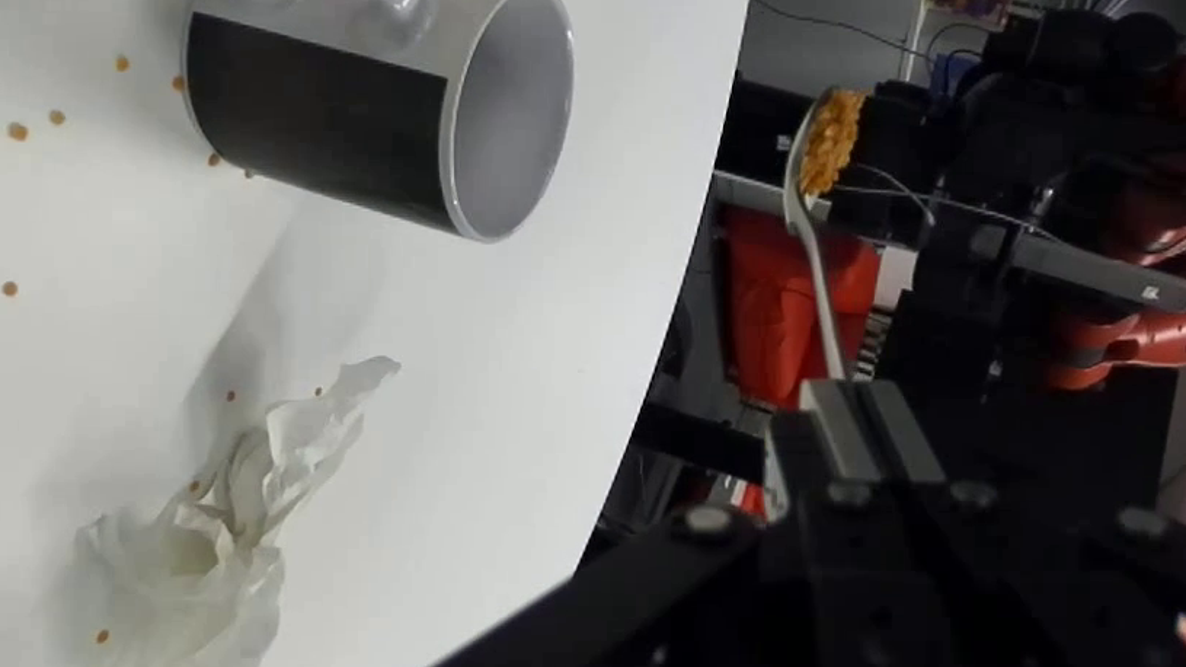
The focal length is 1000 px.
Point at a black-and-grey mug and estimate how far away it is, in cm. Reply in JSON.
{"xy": [376, 54], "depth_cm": 29.4}
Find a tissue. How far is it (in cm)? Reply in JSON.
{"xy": [188, 564], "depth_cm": 36.7}
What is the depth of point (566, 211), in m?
0.665
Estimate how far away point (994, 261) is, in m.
2.015
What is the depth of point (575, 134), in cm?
64.3
